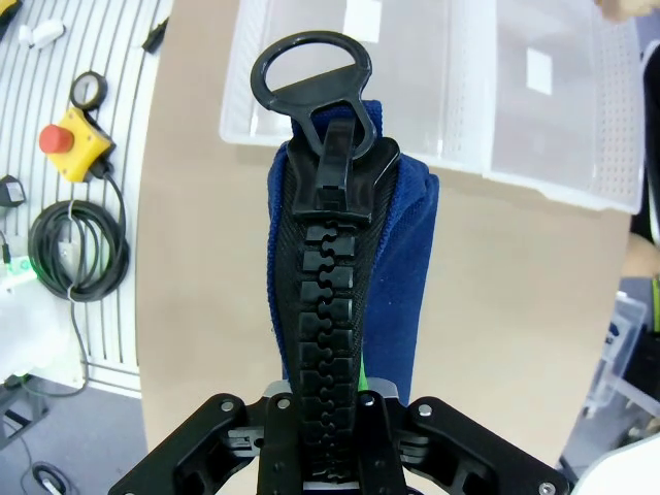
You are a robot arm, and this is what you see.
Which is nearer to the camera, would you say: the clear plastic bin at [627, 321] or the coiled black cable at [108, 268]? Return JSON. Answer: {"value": "coiled black cable"}
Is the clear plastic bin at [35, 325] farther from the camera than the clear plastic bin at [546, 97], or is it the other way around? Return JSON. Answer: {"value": "clear plastic bin at [35, 325]"}
